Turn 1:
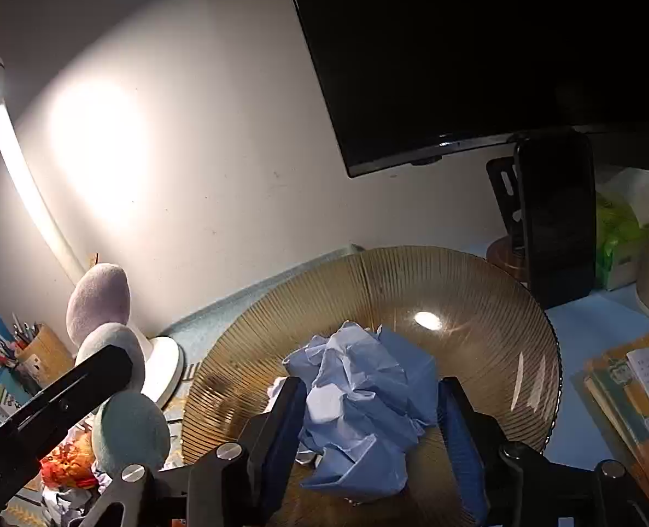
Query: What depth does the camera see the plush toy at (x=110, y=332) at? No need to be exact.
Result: around 13 centimeters
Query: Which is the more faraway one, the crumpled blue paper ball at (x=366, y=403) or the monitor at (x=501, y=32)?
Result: the monitor
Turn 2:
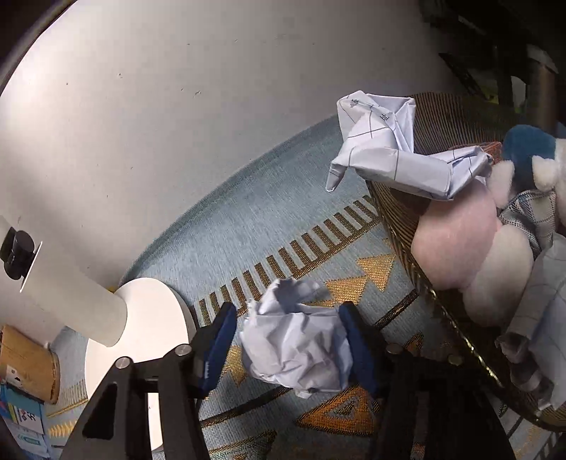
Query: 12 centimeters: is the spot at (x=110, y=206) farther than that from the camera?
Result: yes
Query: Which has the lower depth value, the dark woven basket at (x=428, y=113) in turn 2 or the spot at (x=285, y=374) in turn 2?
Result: the spot at (x=285, y=374) in turn 2
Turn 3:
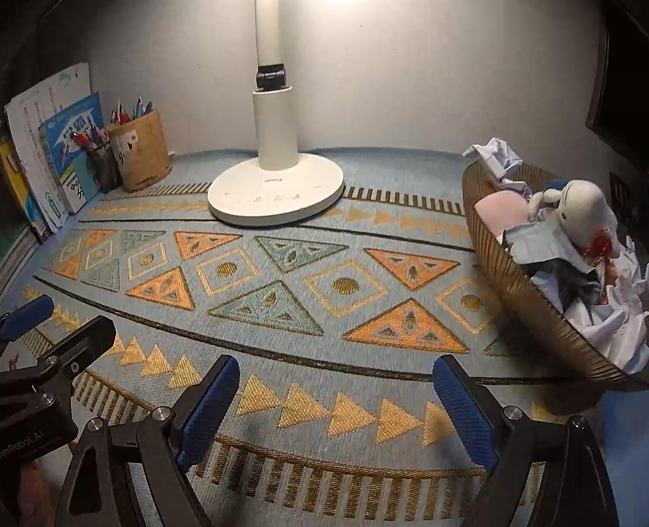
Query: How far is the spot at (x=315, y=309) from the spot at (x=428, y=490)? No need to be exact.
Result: around 14 centimeters
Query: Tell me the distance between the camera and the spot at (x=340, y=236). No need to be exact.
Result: around 23 centimeters
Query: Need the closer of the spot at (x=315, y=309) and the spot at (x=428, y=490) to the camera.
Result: the spot at (x=428, y=490)
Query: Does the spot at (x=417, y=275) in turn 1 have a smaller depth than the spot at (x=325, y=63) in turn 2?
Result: no
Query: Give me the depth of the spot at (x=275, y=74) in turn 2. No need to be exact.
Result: around 15 centimeters
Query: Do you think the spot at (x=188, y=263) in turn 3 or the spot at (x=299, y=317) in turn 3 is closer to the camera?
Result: the spot at (x=299, y=317) in turn 3
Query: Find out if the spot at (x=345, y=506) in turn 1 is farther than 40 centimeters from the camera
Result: no
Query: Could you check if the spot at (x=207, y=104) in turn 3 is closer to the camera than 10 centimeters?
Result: no
